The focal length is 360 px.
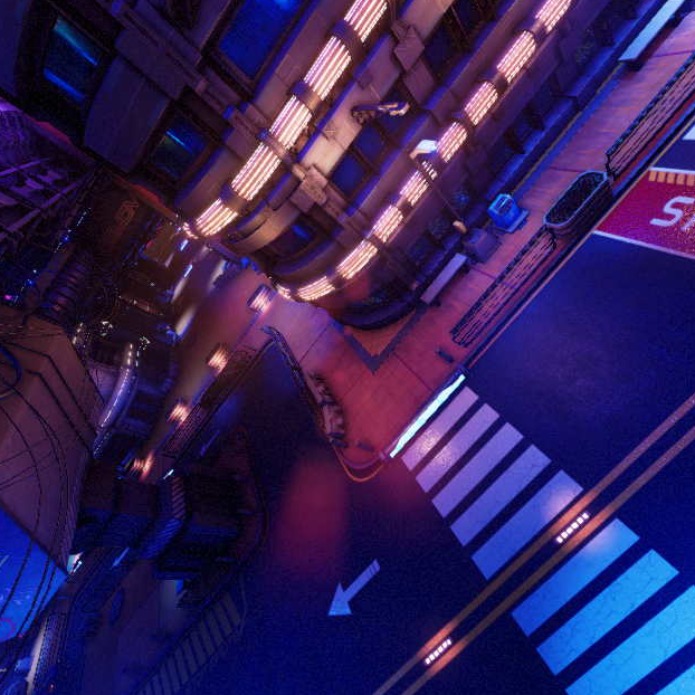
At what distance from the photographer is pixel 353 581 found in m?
13.2

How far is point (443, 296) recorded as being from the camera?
15.9 m

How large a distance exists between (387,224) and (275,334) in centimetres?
1427

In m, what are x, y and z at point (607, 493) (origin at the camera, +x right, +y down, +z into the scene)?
(6.75, 3.80, 9.34)

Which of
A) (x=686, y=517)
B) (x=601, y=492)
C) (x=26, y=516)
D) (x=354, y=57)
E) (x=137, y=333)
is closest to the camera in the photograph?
(x=686, y=517)

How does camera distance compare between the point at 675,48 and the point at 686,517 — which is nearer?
the point at 686,517

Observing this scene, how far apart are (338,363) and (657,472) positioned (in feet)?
43.4

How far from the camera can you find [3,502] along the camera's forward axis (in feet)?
34.0

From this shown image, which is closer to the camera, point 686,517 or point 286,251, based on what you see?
point 686,517

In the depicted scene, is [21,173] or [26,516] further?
[21,173]

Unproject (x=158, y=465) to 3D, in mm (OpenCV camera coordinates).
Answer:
(-15974, 9935, 29852)

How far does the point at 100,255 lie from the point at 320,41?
31.1 meters

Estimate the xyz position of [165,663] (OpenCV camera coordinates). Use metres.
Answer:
(-9.56, 16.60, 18.54)

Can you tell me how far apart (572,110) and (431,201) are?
282 inches

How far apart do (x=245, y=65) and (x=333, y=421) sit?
13.3 meters

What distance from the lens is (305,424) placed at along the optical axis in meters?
19.0

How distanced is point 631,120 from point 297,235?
42.7 ft

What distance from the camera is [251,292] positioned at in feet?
104

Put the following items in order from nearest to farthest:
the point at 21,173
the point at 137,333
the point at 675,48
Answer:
the point at 675,48, the point at 21,173, the point at 137,333

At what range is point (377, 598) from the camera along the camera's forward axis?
1231cm

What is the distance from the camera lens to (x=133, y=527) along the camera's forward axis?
1658 centimetres

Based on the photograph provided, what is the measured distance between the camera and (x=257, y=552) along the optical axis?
17375 millimetres

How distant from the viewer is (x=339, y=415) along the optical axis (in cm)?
1679
